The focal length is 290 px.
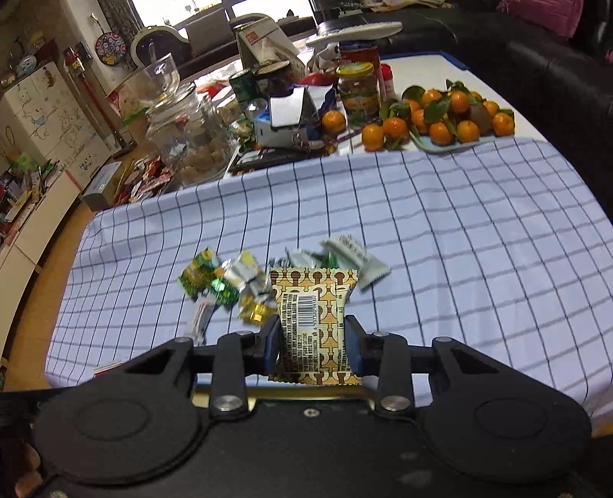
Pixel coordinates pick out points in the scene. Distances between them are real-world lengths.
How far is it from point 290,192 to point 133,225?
298 mm

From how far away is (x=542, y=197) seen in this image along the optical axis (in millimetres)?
289

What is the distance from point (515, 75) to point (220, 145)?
94.2cm

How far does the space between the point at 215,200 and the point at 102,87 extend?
2.39 meters

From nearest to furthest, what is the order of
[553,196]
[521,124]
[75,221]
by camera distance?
[553,196]
[521,124]
[75,221]

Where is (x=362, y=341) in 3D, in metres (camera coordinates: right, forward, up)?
(0.017, 0.096, -0.031)

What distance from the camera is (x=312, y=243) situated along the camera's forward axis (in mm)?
348

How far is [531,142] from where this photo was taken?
1.112ft

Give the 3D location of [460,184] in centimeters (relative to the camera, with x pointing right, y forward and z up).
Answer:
(19.6, 34.0, 9.1)

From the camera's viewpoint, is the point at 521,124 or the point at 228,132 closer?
the point at 521,124

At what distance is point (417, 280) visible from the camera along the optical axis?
0.911ft

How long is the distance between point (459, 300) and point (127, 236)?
1.716 feet

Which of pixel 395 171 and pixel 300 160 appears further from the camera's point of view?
pixel 300 160

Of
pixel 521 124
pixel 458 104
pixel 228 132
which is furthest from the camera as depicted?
pixel 228 132

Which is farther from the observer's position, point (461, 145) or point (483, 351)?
point (461, 145)

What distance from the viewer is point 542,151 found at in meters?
0.33

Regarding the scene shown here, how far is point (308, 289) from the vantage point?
5.52 inches

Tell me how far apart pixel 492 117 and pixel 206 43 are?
2.56 metres

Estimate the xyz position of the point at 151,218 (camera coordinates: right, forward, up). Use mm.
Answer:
(-284, 442, 60)

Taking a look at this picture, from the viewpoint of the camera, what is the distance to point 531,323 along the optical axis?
21.0 centimetres

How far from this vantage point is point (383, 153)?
39.6cm

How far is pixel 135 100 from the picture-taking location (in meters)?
0.38

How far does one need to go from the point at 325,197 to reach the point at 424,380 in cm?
27.1
